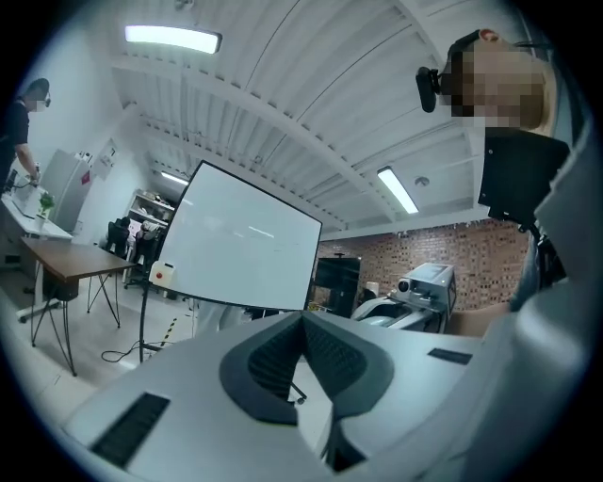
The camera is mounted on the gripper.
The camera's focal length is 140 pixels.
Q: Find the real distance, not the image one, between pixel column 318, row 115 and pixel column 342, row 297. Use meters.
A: 3.84
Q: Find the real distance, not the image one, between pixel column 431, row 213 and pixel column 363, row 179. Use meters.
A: 1.98
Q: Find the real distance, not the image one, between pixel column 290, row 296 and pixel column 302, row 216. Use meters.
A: 0.84
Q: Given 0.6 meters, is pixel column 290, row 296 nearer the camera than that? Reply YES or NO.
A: NO
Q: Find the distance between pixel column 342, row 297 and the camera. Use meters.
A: 3.44
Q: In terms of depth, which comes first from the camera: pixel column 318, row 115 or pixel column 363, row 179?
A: pixel column 318, row 115
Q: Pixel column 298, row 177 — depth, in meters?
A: 3.19
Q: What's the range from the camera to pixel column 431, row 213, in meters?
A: 2.72
